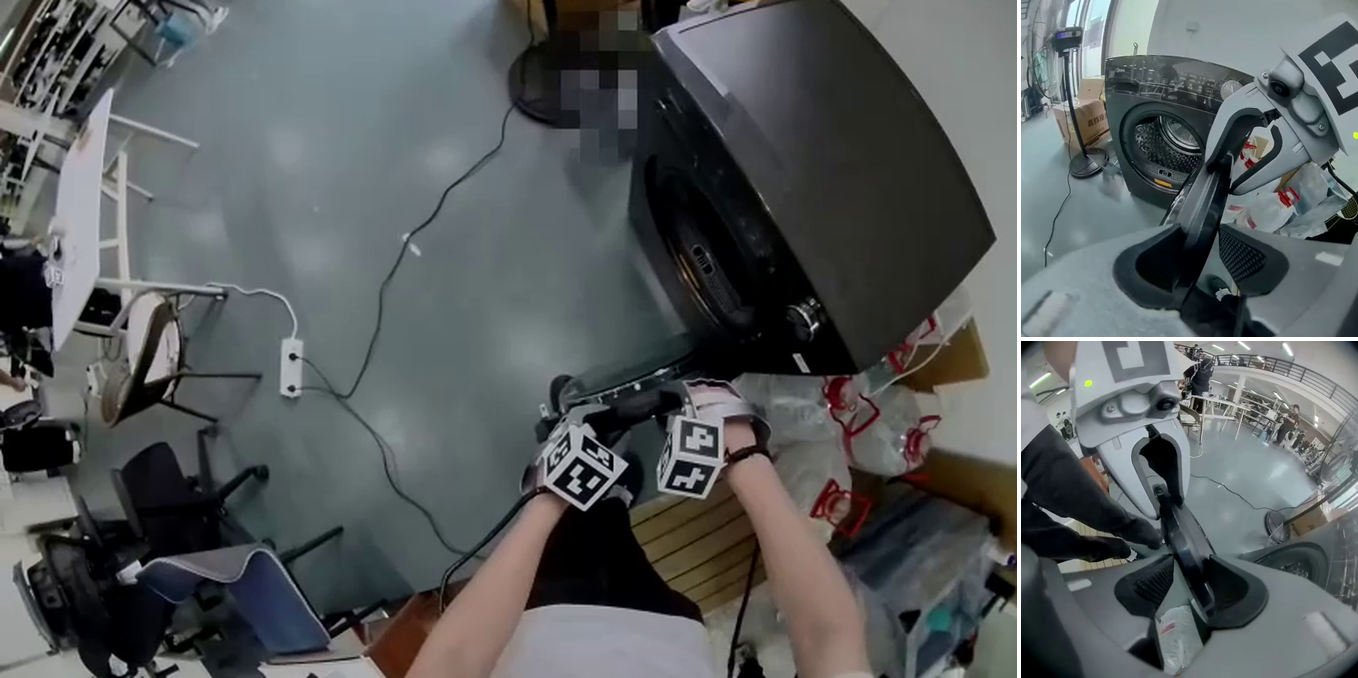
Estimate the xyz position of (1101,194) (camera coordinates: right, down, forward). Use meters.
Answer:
(-0.695, 0.208, 0.787)

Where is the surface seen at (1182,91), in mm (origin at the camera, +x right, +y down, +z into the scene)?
(-23, -224, 299)

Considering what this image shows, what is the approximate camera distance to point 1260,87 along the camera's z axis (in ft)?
0.293

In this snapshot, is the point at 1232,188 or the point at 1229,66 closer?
the point at 1232,188

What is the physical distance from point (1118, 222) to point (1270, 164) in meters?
0.916

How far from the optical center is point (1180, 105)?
33.1 cm

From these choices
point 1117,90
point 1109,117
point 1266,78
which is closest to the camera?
point 1266,78

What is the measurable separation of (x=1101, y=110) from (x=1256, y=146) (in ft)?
5.595

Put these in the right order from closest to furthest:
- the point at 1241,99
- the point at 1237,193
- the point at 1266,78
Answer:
1. the point at 1266,78
2. the point at 1241,99
3. the point at 1237,193

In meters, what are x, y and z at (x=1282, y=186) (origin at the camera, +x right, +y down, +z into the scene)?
(1.146, 0.216, 1.149)

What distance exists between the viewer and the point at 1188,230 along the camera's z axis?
0.100m

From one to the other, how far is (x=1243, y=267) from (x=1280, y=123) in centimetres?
12.7

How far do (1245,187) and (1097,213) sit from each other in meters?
0.974

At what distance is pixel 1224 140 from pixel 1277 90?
0.077 meters

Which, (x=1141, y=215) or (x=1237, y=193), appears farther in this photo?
(x=1141, y=215)

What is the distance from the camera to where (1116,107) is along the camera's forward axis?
40.2 cm

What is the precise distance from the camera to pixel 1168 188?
638 mm

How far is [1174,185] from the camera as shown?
0.622 metres

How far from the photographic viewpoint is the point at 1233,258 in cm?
6.9

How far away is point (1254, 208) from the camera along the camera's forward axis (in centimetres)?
67.1

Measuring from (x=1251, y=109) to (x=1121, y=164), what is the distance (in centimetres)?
71.3

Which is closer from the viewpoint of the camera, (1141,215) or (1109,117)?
(1109,117)

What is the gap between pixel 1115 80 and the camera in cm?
33.1
